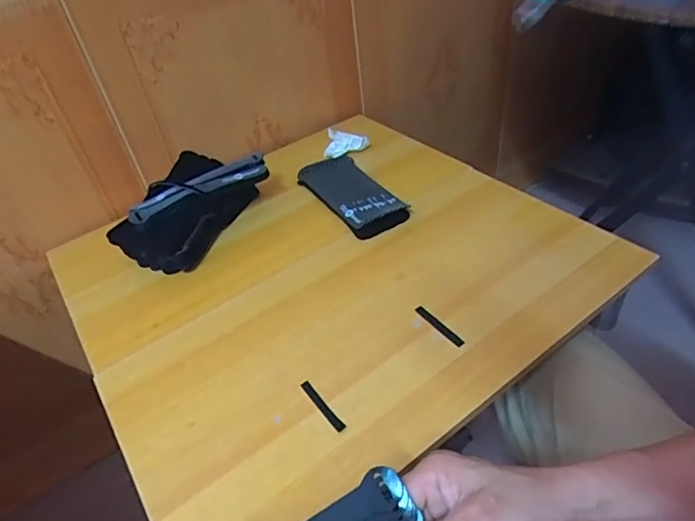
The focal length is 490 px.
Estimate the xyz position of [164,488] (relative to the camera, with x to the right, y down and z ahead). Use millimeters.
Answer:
(-164, 204, 440)

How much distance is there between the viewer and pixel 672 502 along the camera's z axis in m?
0.335

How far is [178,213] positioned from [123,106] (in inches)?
7.68

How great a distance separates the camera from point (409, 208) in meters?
0.692

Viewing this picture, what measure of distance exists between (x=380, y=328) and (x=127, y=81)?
50.6 centimetres

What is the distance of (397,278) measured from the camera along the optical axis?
61.8 centimetres

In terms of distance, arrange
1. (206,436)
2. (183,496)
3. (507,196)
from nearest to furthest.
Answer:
1. (183,496)
2. (206,436)
3. (507,196)

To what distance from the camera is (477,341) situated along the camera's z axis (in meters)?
0.523

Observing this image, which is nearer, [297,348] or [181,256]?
[297,348]

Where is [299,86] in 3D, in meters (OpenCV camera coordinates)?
(-0.088, -0.323, 0.911)

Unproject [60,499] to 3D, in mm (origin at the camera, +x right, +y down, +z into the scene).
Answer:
(-539, 449, 923)

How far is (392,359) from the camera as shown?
52.3 centimetres

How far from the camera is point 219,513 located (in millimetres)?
414

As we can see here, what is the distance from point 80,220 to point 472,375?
623mm

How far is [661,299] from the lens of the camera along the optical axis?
3.827 ft

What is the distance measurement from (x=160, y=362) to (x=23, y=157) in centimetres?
36.6

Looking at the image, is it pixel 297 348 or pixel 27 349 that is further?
pixel 27 349

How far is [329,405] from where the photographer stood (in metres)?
0.486

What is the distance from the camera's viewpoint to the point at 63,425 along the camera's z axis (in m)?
0.901

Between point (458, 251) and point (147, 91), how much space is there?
50.9 centimetres

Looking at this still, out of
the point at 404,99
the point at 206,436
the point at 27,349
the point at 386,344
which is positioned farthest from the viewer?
the point at 404,99

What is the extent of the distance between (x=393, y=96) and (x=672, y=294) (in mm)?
809

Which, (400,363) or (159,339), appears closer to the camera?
(400,363)
